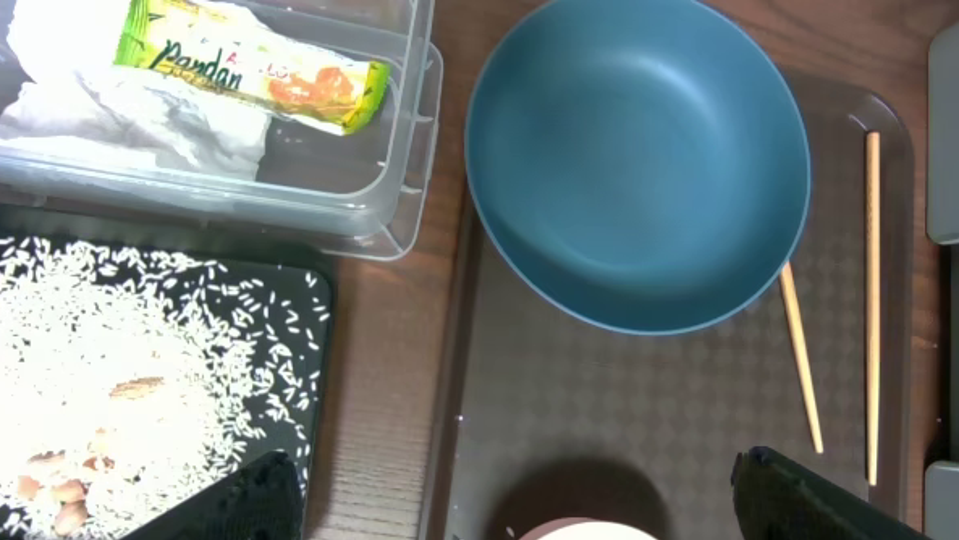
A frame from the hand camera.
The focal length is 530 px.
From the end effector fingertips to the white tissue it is 12 in.
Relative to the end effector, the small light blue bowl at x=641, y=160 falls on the right.
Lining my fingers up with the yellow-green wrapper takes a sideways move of 7 in to the left.
